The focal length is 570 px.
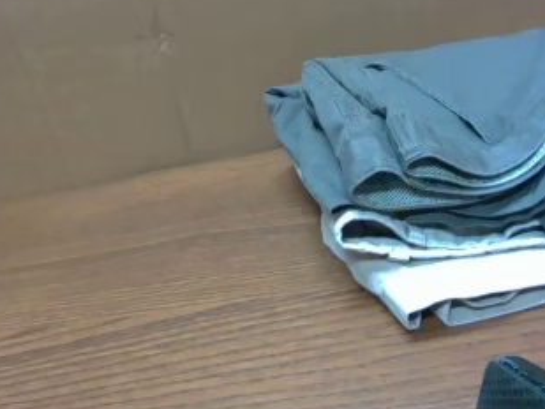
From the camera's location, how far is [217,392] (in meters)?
0.35

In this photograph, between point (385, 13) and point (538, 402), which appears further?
point (385, 13)

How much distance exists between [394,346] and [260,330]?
87mm

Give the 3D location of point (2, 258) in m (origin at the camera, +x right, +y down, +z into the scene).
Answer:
(-0.263, 0.053, 0.537)

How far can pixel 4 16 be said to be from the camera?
555mm

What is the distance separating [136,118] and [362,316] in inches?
14.04

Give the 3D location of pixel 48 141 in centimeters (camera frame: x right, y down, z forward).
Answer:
(-25.6, -7.1, 62.8)

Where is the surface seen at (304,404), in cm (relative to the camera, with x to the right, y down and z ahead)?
(1.7, 11.1, 32.8)

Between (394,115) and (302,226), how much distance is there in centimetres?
14.3

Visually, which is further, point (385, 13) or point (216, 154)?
point (216, 154)

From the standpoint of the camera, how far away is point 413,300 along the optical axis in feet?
1.16

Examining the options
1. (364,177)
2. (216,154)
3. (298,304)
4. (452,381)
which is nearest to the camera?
(452,381)

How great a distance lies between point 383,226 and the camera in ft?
1.22

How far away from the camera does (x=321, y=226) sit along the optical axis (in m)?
0.45

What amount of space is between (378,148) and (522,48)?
197 mm

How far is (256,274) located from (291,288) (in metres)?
0.04

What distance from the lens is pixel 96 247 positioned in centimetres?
52.2

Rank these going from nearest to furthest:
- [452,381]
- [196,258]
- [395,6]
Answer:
1. [452,381]
2. [196,258]
3. [395,6]

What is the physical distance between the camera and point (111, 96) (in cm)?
60.6

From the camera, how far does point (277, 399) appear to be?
1.099ft

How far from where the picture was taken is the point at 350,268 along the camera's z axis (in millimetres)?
402

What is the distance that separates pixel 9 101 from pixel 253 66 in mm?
271

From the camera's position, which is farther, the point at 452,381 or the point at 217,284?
the point at 217,284
